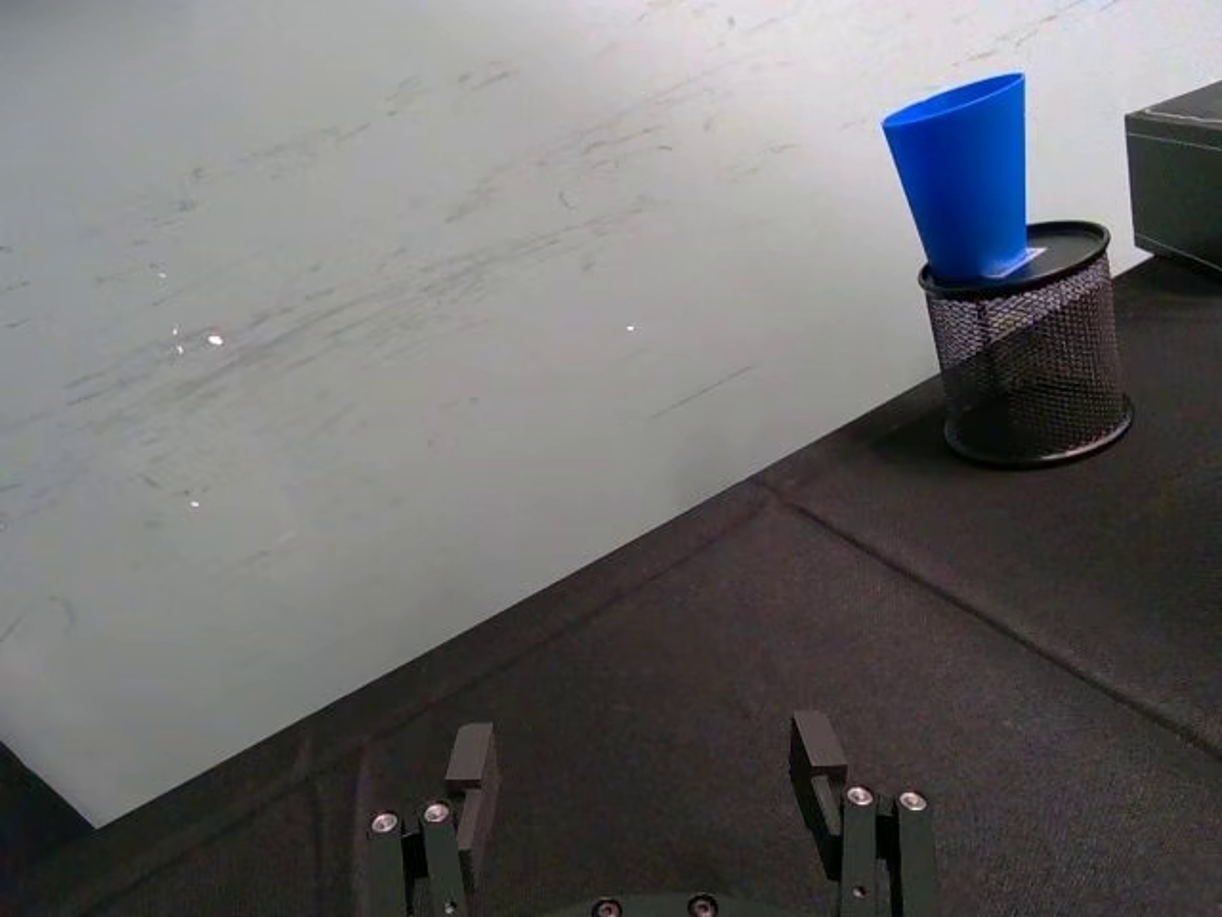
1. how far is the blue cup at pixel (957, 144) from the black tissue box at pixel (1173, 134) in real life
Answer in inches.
9.5 in
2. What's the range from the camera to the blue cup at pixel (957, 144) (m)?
0.332 m
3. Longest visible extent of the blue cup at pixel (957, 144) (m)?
0.096 m
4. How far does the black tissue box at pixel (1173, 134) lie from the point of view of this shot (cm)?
46.3 cm
